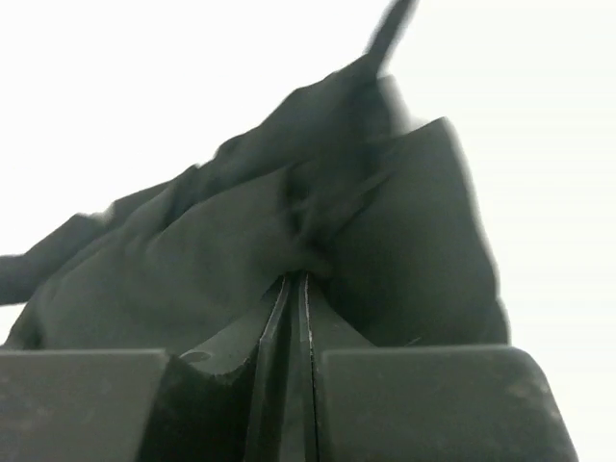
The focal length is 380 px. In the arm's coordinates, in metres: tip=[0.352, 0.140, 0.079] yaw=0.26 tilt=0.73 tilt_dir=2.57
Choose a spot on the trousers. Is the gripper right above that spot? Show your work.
Trousers: at (241, 250)
Where the gripper would land: (302, 273)
Error right in the picture ≈ -0.032 m
Error up in the picture ≈ 0.002 m
Picture right, in the arm's axes = (cos(yaw), sin(yaw)) = (cos(0.26), sin(0.26)) = (0.966, 0.257)
Picture up, in the arm's axes = (-sin(yaw), cos(yaw)) = (-0.257, 0.966)
Move = error right × picture right + error up × picture up = -0.032 × (0.966, 0.257) + 0.002 × (-0.257, 0.966) = (-0.031, -0.006) m
Target = tip + move = (0.352, 0.140) + (-0.031, -0.006) = (0.321, 0.134) m
Distance to move = √((-0.031)² + (-0.006)²) = 0.032 m
Lined up (within 0.02 m)? 0.032 ≥ 0.02, so no
